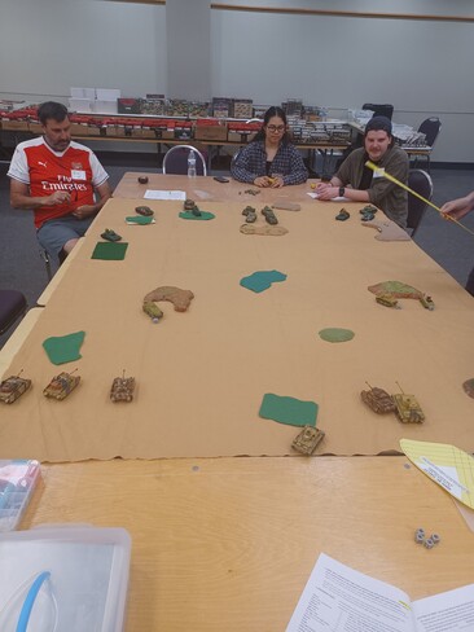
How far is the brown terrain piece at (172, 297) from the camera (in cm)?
181.6
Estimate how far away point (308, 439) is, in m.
1.153
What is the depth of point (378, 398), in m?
1.350
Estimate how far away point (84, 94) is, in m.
6.524
